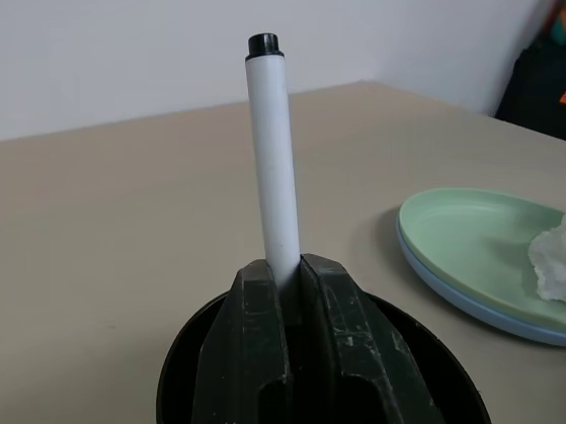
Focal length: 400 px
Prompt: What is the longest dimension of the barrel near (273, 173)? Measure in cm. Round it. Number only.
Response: 6

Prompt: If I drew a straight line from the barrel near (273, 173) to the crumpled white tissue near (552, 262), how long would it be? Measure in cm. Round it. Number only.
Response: 32

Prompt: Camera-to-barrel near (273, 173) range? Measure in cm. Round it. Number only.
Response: 10

